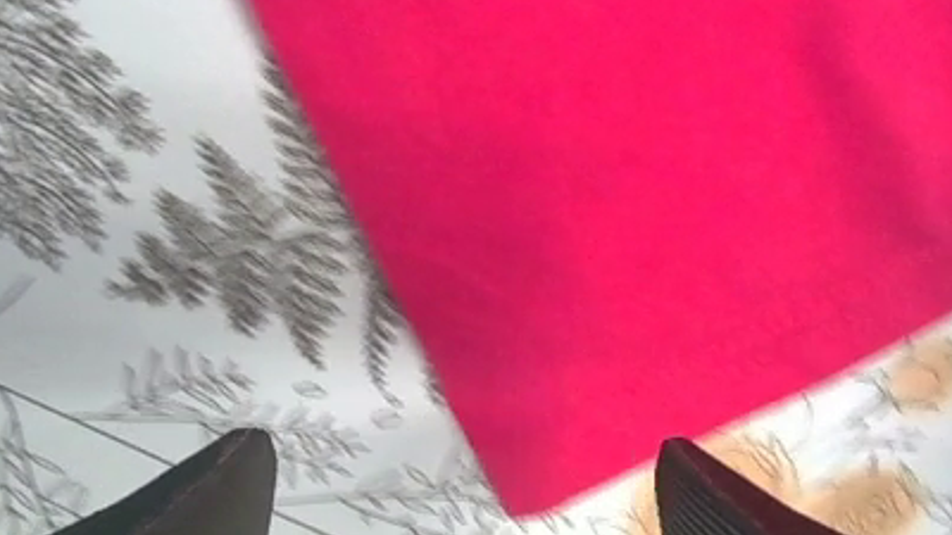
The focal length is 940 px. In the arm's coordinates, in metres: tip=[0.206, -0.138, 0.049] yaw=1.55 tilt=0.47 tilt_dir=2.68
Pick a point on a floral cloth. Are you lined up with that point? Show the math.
Floral cloth: at (41, 246)
Where the gripper would land: (418, 356)
Error right in the image ≈ -0.065 m
Error up in the image ≈ 0.027 m
Image right, in the arm's axes = (cos(yaw), sin(yaw)) = (cos(1.55), sin(1.55)) = (0.021, 1.000)
Image up, in the arm's axes = (-sin(yaw), cos(yaw)) = (-1.000, 0.021)
Move = error right * image right + error up * image up = -0.065 * (0.021, 1.000) + 0.027 * (-1.000, 0.021) = (-0.028, -0.064) m
Goal = tip + move = (0.206, -0.138) + (-0.028, -0.064) = (0.178, -0.202) m
Distance to move = sqrt((-0.028)^2 + (-0.064)^2) = 0.070 m
Lined up (within 0.02 m)? 0.070 >= 0.02, so no
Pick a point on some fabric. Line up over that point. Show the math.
Fabric: at (703, 74)
Where the gripper would land: (418, 356)
Error right in the image ≈ 0.052 m
Error up in the image ≈ 0.052 m
Image right, in the arm's axes = (cos(yaw), sin(yaw)) = (cos(1.55), sin(1.55)) = (0.021, 1.000)
Image up, in the arm's axes = (-sin(yaw), cos(yaw)) = (-1.000, 0.021)
Move = error right * image right + error up * image up = 0.052 * (0.021, 1.000) + 0.052 * (-1.000, 0.021) = (-0.051, 0.053) m
Goal = tip + move = (0.206, -0.138) + (-0.051, 0.053) = (0.155, -0.085) m
Distance to move = sqrt((-0.051)^2 + 0.053^2) = 0.074 m
Lined up before the move (within 0.02 m)? 0.074 >= 0.02, so no
